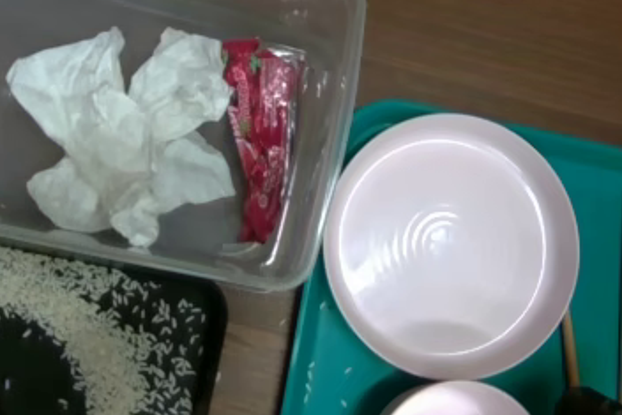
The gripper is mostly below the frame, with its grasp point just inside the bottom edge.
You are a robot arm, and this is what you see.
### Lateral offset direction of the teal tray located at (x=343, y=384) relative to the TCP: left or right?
Right

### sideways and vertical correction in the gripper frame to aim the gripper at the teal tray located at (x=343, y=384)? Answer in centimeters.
Right: 4 cm, down: 22 cm

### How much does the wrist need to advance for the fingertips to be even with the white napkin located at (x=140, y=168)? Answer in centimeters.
26 cm

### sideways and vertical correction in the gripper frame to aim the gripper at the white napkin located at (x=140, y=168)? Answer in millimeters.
Left: 87 mm, down: 64 mm

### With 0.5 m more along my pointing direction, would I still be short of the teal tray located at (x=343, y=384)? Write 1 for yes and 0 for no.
0

